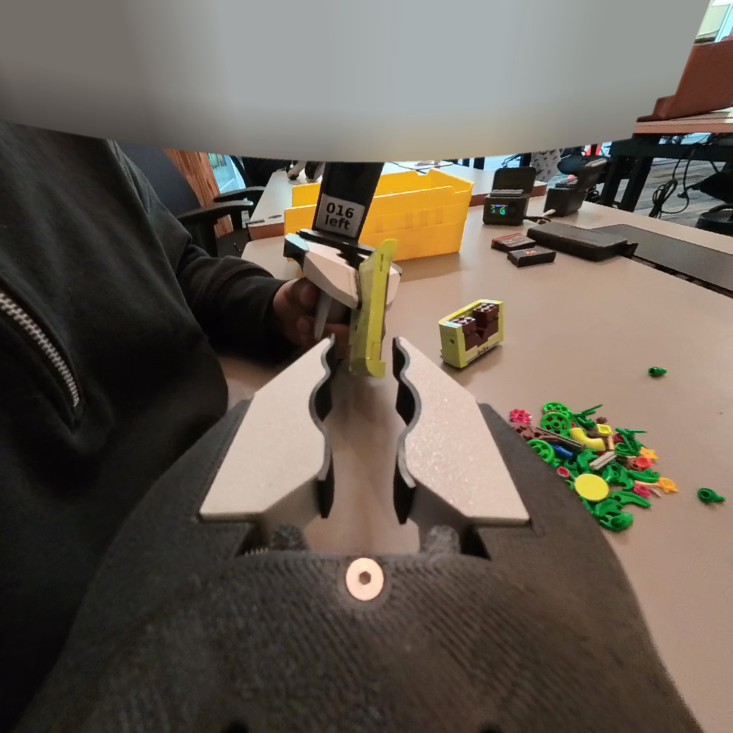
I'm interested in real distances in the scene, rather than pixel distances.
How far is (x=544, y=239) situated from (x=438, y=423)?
1.754ft

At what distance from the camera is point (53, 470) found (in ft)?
0.469

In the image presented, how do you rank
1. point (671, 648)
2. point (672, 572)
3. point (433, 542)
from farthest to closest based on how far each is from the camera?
point (672, 572), point (671, 648), point (433, 542)

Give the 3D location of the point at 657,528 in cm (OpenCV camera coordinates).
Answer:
(15.8, 8.8, 16.7)

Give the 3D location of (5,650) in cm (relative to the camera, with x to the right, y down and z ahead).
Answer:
(-13.0, 10.2, 11.1)

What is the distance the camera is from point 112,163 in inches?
8.62

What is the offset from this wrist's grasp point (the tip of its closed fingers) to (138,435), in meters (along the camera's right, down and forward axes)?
(-0.143, 0.058, 0.040)

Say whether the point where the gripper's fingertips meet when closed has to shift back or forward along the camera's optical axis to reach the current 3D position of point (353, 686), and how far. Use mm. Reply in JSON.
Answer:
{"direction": "back", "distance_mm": 113}

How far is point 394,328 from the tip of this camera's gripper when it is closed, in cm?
20.4

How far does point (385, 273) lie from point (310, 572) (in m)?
0.121

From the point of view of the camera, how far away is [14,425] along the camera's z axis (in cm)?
13.1

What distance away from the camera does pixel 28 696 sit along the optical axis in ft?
0.381

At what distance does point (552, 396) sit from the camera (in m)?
0.250

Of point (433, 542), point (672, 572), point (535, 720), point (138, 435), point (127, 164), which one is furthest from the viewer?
point (127, 164)

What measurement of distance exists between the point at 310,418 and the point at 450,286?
0.382 meters

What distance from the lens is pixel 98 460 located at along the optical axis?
16.7 cm

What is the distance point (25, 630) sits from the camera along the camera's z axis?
0.117m

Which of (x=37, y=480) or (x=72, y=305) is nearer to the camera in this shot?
(x=37, y=480)

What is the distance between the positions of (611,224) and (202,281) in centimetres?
67.3

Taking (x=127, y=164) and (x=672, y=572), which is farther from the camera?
(x=127, y=164)

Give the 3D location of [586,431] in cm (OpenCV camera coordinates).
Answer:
(15.2, 4.5, 21.3)

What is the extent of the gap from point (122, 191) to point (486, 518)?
30.6 cm

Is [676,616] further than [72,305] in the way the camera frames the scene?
No

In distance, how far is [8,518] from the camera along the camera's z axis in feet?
0.398

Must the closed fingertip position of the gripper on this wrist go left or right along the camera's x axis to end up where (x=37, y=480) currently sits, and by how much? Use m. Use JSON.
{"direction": "left", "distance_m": 0.145}

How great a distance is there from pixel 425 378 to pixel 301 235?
191mm

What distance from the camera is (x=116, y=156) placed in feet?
0.735
